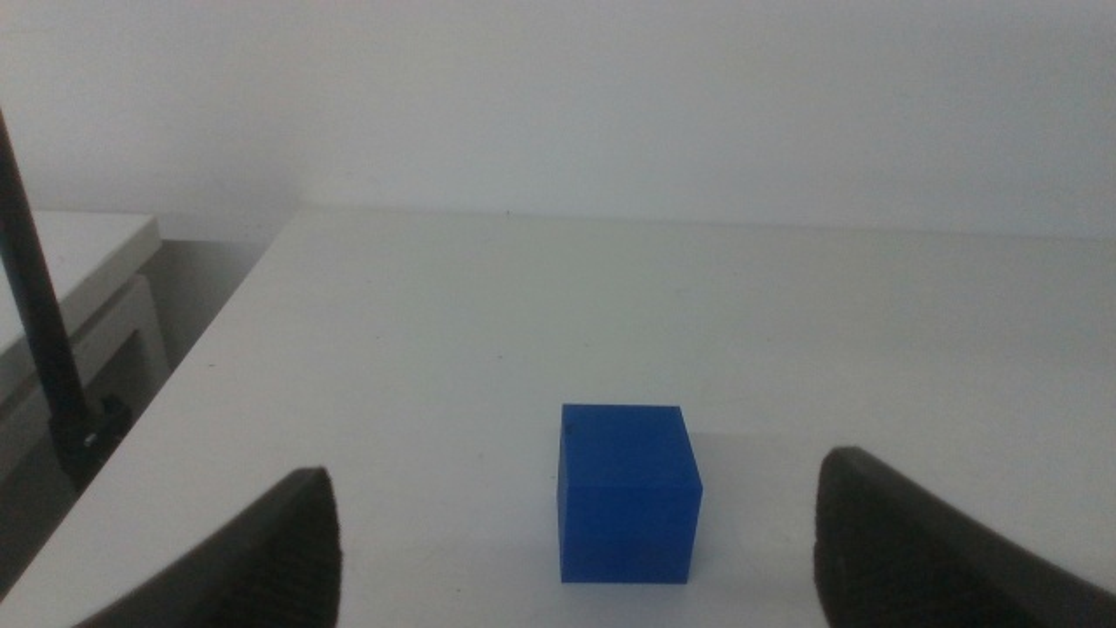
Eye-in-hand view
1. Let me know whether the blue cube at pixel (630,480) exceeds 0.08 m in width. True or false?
False
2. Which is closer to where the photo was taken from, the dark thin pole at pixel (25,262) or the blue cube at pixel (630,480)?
The blue cube
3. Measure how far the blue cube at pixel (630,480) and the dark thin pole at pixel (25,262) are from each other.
Around 34.6 cm
